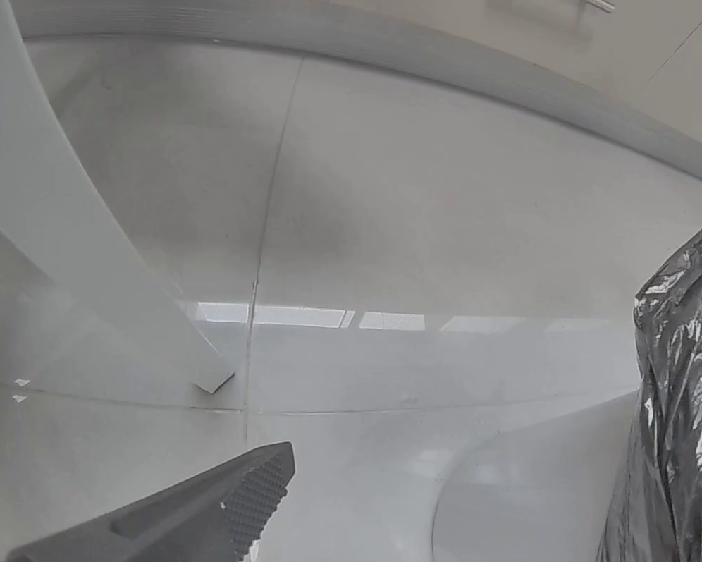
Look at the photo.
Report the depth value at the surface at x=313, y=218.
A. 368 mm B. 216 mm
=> A
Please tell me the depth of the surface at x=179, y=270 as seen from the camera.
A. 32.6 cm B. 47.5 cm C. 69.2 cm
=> A
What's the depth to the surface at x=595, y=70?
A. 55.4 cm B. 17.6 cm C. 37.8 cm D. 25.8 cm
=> C
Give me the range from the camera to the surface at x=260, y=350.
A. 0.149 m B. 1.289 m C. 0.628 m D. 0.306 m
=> D
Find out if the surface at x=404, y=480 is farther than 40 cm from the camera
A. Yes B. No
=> B
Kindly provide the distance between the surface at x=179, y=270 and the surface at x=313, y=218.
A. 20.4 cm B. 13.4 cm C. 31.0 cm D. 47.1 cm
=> B
